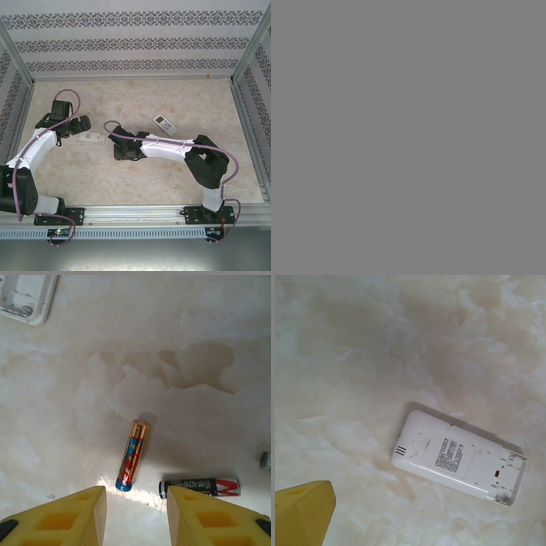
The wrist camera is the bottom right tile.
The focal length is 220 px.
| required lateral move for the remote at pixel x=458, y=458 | Right. |
